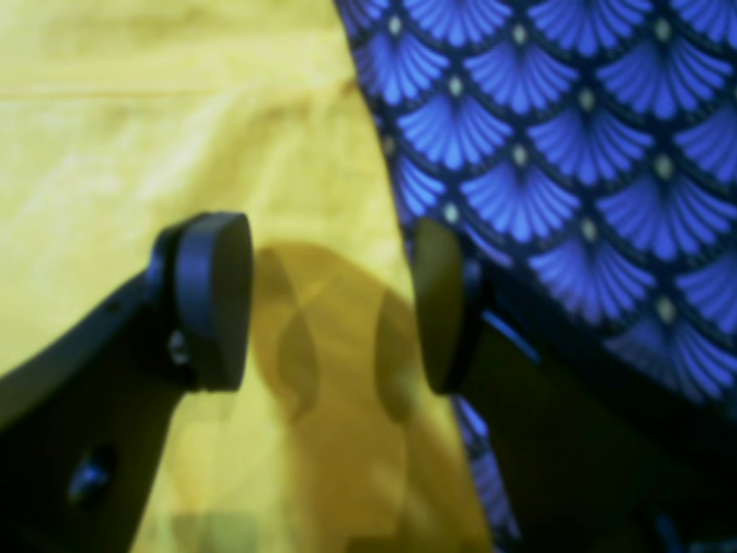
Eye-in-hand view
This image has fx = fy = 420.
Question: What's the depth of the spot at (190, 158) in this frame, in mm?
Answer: 121 millimetres.

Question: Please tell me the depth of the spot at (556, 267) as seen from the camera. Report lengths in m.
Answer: 0.121 metres.

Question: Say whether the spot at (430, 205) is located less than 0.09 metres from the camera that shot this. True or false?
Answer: False.

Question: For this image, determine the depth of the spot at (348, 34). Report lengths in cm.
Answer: 13.3 centimetres.

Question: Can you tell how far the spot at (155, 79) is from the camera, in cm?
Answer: 12.3 centimetres.

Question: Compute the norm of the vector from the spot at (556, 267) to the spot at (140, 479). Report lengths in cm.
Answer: 11.2 centimetres.

